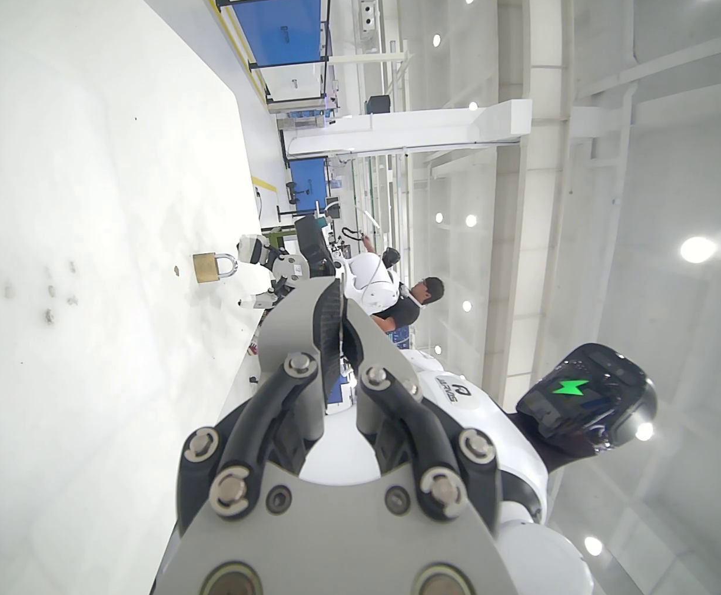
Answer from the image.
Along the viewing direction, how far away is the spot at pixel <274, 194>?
4.65 metres

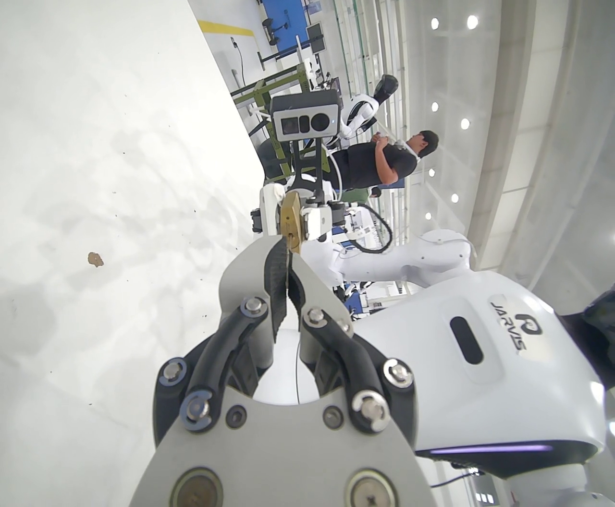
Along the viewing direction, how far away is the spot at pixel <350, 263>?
0.59 metres

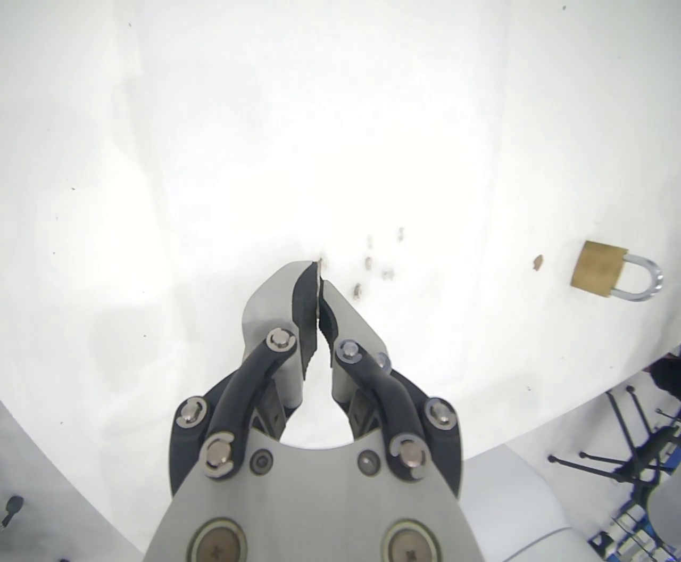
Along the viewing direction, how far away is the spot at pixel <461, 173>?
0.17 metres

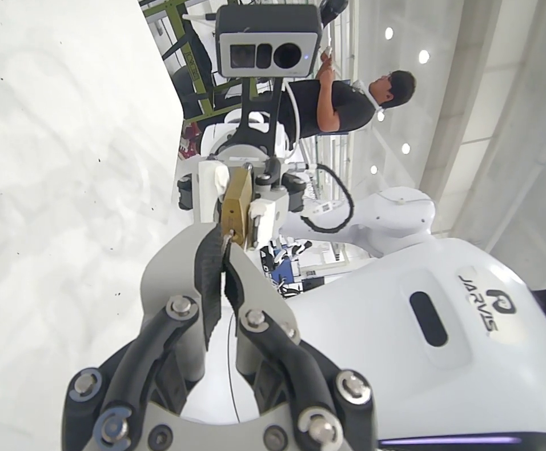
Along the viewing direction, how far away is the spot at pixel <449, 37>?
3.72 metres

